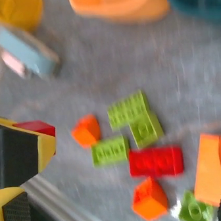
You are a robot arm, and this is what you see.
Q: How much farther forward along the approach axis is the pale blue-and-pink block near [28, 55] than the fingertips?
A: Close to 37.5 centimetres.
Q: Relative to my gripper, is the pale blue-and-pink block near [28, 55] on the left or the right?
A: I'd say left.
